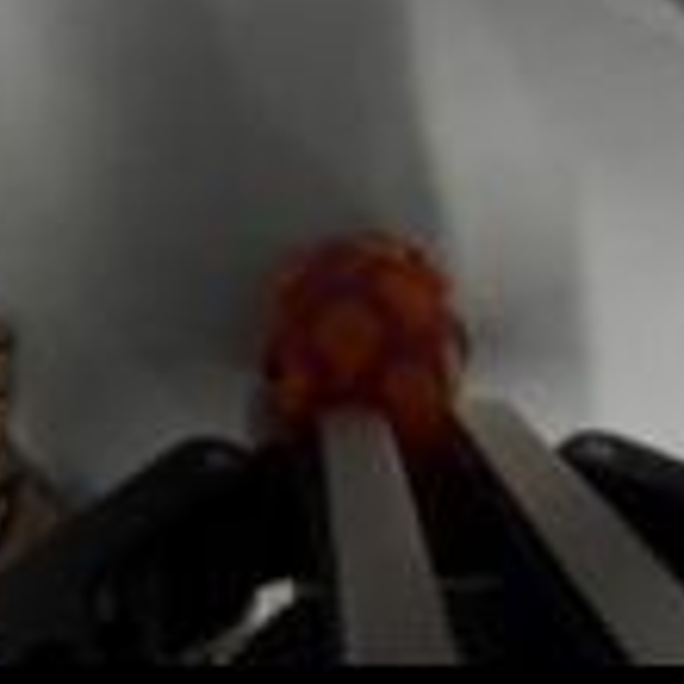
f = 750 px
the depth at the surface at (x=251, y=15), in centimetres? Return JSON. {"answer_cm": 14.3}
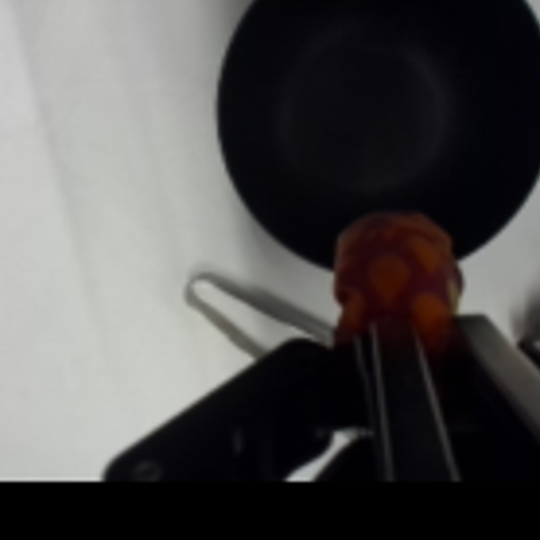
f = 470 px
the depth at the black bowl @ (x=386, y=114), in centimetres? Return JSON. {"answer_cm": 29.2}
